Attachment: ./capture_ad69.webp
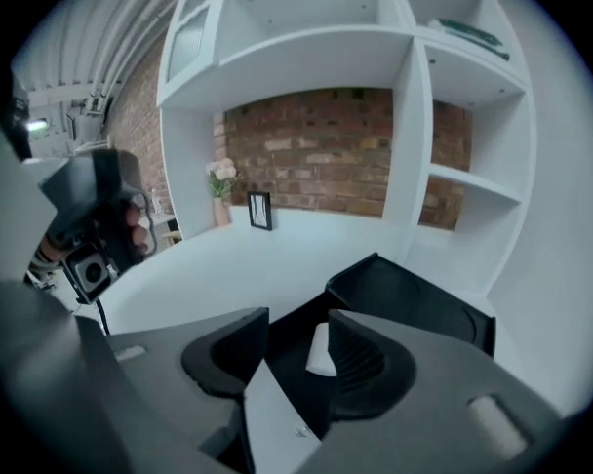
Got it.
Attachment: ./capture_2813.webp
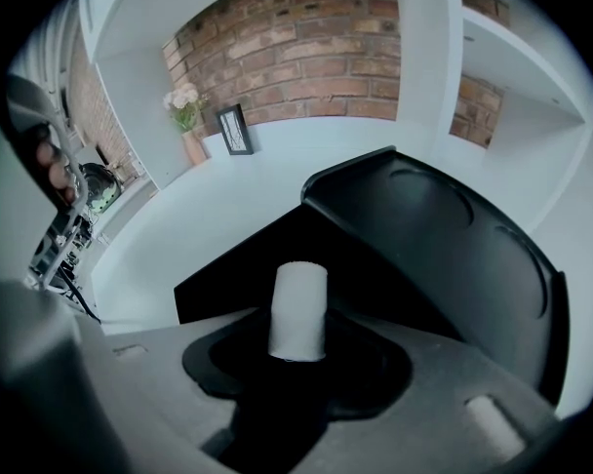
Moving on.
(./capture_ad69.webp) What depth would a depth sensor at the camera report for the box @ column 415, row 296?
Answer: 0.171 meters
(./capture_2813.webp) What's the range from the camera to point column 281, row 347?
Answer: 0.078 meters
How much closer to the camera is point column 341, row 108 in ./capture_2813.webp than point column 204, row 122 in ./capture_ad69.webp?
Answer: 0.122 meters
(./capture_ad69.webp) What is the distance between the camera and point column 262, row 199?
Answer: 0.546 meters
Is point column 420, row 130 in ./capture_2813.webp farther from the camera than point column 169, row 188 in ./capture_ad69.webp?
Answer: no
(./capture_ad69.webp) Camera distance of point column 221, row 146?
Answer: 0.636 meters
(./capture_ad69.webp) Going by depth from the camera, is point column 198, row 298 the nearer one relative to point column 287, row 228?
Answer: yes
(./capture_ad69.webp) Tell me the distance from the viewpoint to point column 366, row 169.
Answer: 0.477 meters
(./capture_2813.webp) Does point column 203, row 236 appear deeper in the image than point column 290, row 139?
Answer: no
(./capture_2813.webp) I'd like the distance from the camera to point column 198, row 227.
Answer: 0.242 meters
